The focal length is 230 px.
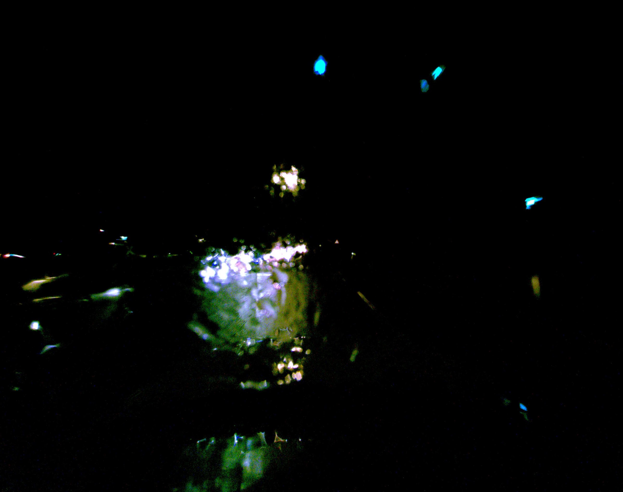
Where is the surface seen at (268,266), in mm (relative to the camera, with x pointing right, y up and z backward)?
(-3940, -1807, -19499)

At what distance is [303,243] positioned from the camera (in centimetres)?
2578

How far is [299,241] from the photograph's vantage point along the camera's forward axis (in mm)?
25501

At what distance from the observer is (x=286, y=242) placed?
1003 inches

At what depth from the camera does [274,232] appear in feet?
83.0

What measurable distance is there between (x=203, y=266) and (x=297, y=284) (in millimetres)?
16484

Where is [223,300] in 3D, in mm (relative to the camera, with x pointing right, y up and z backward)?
(-2861, -1722, -7234)

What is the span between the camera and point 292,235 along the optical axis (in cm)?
2558

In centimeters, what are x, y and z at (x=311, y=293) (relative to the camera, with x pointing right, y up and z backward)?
(-15, -168, -819)

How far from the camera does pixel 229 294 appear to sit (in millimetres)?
8181

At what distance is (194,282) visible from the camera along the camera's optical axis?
38.1 feet

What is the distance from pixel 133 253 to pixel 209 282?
942 centimetres

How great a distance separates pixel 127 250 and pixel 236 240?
753 centimetres

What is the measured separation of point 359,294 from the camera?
790 centimetres

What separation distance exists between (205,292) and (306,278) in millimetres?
4908

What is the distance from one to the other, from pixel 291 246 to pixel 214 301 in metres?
18.5

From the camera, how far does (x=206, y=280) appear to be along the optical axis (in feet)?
39.5
